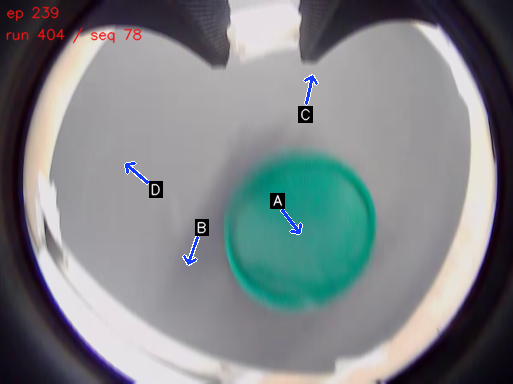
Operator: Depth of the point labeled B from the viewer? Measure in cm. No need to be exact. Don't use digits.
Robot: thirteen centimetres
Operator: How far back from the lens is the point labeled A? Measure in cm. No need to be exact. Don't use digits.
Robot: thirteen centimetres
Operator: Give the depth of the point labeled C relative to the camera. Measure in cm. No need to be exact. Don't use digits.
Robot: twelve centimetres
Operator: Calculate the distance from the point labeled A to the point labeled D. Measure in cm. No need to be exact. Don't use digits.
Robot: eleven centimetres
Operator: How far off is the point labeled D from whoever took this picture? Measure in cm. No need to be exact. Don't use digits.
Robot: thirteen centimetres
